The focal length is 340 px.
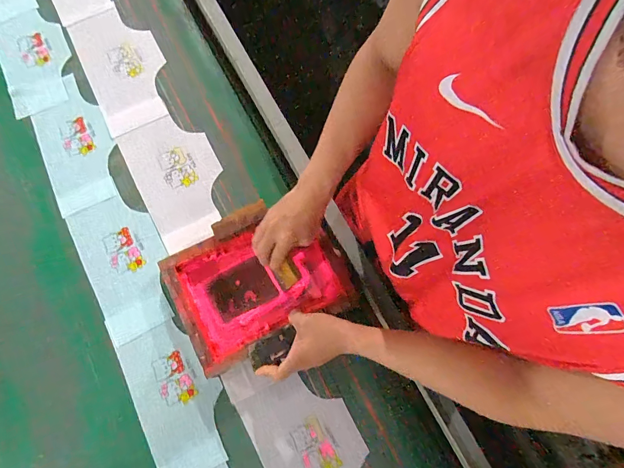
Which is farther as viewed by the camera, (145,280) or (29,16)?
(29,16)

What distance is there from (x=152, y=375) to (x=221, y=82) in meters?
0.58

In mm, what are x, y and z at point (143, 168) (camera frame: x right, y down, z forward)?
(-307, -121, 624)

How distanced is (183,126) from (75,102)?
207 mm

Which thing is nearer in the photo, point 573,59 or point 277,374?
point 573,59

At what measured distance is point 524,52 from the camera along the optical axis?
0.20m

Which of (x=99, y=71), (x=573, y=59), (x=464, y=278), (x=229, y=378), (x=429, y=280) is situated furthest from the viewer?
(x=99, y=71)

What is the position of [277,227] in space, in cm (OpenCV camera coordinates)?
(-4.9, -0.9, 47.9)

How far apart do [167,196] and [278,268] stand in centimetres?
25.9

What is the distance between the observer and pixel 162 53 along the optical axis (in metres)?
0.67

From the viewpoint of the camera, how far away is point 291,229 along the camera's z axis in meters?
0.48

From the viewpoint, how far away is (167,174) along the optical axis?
24.44 inches

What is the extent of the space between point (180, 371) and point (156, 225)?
0.25m

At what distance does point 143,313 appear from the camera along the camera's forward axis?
1.869 ft

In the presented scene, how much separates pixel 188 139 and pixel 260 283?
0.30 meters

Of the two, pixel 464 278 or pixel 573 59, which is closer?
pixel 573 59

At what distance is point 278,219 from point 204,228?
18.0 cm

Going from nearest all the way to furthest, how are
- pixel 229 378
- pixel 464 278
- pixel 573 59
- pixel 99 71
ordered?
pixel 573 59, pixel 464 278, pixel 229 378, pixel 99 71

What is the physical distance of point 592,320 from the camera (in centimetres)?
21.2

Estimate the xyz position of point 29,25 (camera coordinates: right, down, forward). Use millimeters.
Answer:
(-570, -421, 688)

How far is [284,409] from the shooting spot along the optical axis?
53.7cm

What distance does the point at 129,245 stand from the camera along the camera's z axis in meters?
0.59

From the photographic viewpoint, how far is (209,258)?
0.57 metres
